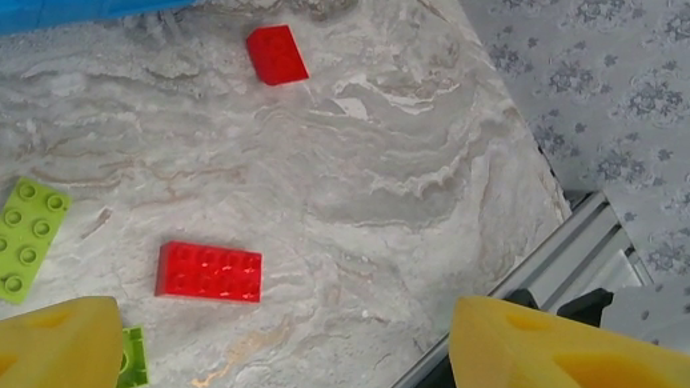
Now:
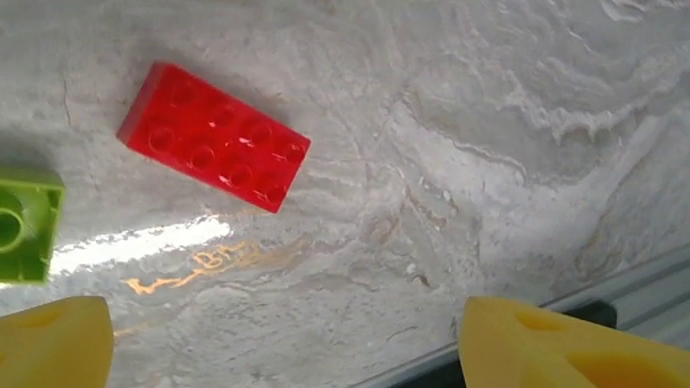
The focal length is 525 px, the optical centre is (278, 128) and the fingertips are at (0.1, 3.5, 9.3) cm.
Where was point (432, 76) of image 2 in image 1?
[319, 192]
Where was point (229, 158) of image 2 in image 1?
[220, 280]
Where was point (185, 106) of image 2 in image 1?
[186, 259]
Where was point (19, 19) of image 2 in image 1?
[85, 251]
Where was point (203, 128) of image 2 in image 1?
[200, 268]
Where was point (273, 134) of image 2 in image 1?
[239, 257]
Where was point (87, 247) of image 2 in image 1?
[161, 367]
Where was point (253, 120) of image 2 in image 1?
[225, 254]
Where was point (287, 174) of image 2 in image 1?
[256, 276]
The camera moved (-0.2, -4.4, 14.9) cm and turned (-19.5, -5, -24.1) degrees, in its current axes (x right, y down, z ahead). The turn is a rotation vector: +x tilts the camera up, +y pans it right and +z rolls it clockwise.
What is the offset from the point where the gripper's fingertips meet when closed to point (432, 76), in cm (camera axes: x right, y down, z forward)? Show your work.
Same point in image 1: (319, 192)
Lens distortion: small
Without the rotation = (319, 192) rotated by (19.5, 5, 24.1) degrees = (373, 38)
Disparity in x = 373 - 432 = -59 px
Pixels from centre = 373 - 278 = 95 px
Depth = (focal length × move right - pixels from centre × move ahead) / disparity = (525 × (-0.2) - 95 × 14.9) / (-59) = (-105 - 1415.5) / (-59) = -1520.5 / (-59) = 25.8 cm
Right of the camera = (x - centre x) × depth / focal length = (432 - 278) × 25.8 / 525 = 7.6 cm
Down from the camera = (y - centre y) × depth / focal length = (76 - 128) × 25.8 / 525 = -2.6 cm
From the fingertips = (right, down, depth) - fingertips = (7.6, -2.6, 25.8) - (0.1, 3.5, 9.3) = (7.5, -6.1, 16.5) cm
Between the fingers? no
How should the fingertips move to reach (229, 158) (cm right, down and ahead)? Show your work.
Same point in image 1: (220, 280)
Lens distortion: small
Without the rotation = (220, 280) rotated by (19.5, 5, 24.1) degrees = (248, 76)
Disparity in y = 76 - 158 = -82 px
Pixels from centre = 76 - 128 = -52 px
Depth = (focal length × move down - pixels from centre × move ahead) / disparity = (525 × (-4.4) - (-52) × 14.9) / (-82) = (-2310 - (-774.8)) / (-82) = -1535.2 / (-82) = 18.7 cm
Right of the camera = (x - centre x) × depth / focal length = (229 - 278) × 18.7 / 525 = -1.7 cm
Down from the camera = (y - centre y) × depth / focal length = (158 - 128) × 18.7 / 525 = 1.1 cm
From the fingertips = (right, down, depth) - fingertips = (-1.7, 1.1, 18.7) - (0.1, 3.5, 9.3) = (-1.8, -2.4, 9.4) cm
Between the fingers? no
